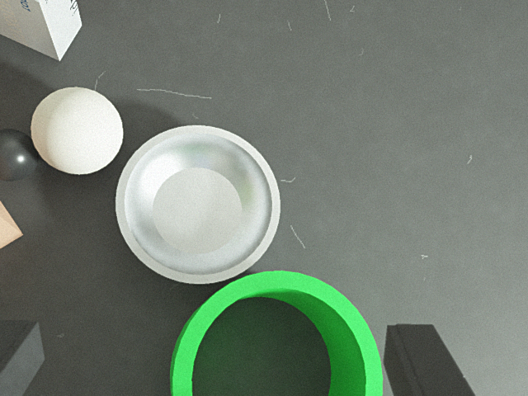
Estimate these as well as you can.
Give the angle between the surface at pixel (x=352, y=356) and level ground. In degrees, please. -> 90
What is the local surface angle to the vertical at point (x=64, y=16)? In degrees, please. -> 0
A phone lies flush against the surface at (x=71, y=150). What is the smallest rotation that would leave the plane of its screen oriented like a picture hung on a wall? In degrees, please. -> 41
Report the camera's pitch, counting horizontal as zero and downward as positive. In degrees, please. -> 71
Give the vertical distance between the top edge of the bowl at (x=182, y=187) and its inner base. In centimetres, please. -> 1.8
